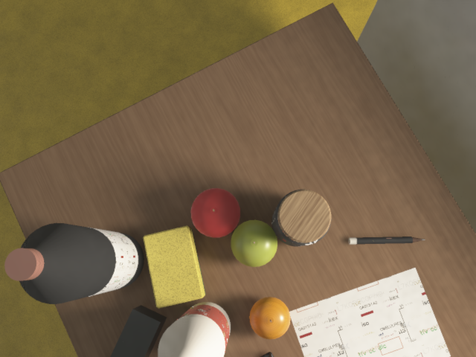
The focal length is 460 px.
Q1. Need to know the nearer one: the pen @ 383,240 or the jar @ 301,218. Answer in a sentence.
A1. The jar is closer.

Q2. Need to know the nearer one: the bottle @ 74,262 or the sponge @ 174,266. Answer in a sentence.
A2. The bottle is closer.

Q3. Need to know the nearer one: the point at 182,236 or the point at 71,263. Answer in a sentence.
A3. The point at 71,263 is closer.

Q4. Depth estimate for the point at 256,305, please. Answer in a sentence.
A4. It's roughly 67.7 cm from the lens.

